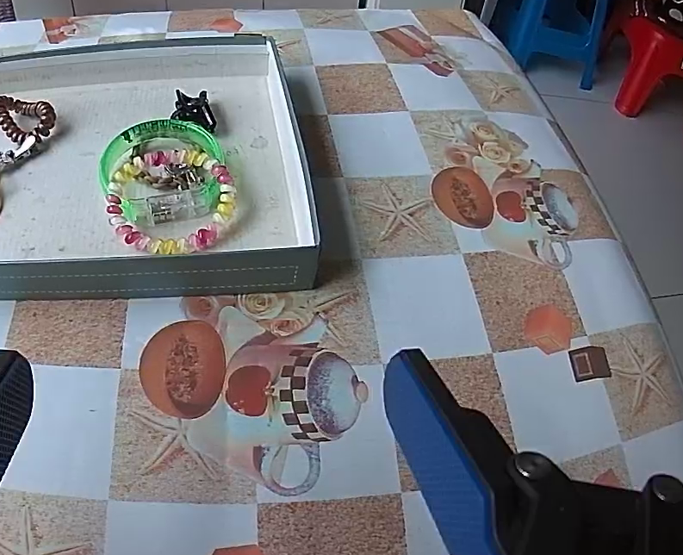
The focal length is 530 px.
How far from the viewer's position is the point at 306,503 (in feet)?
0.700

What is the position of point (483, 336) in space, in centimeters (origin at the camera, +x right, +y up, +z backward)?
(7.7, -3.2, -27.8)

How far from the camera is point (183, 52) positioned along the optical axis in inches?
14.16

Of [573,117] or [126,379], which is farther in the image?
[573,117]

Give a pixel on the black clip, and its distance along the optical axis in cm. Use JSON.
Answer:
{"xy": [195, 109], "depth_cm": 32.8}

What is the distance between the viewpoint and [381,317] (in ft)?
0.908

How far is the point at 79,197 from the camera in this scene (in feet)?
0.938

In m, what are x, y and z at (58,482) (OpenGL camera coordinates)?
(-0.117, -0.094, -0.195)

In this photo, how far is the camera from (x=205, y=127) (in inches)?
13.10

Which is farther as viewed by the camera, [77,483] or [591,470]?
[591,470]

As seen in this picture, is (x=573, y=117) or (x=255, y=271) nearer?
(x=255, y=271)

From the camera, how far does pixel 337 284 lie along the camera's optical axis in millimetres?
285

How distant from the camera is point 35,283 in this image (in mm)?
232

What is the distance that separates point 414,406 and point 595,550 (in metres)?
0.048

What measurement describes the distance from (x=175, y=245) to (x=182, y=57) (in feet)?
0.575

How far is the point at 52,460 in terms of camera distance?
7.87 inches

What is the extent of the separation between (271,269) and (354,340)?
5.5cm

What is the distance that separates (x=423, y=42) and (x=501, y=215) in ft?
0.711

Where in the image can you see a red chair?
(665, 45)

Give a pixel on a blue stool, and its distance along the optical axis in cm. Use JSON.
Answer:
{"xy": [561, 10], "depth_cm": 146.0}
